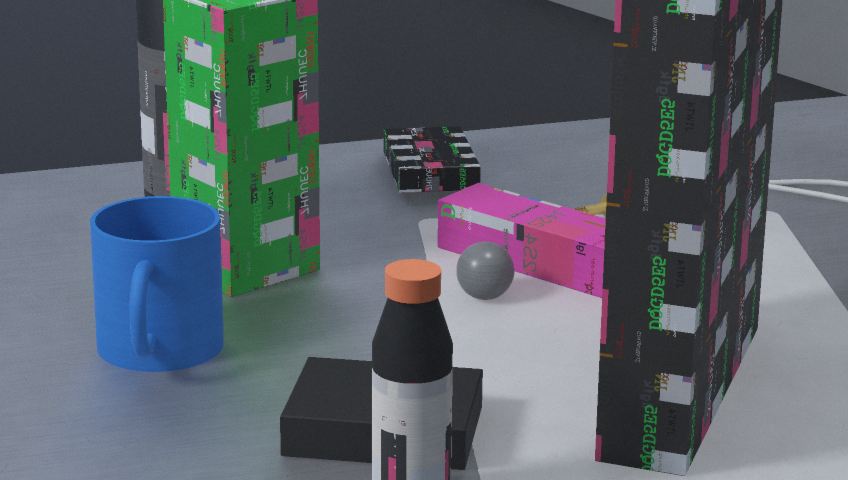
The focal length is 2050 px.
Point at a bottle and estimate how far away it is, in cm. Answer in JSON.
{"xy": [412, 377], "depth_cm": 108.6}
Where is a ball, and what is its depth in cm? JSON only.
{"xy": [485, 270], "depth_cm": 137.7}
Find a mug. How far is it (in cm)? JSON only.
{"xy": [157, 283], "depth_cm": 126.9}
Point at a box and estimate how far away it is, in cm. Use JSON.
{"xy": [430, 159], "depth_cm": 161.0}
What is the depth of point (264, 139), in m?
1.382
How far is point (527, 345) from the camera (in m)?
1.332
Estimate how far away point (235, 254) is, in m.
1.394
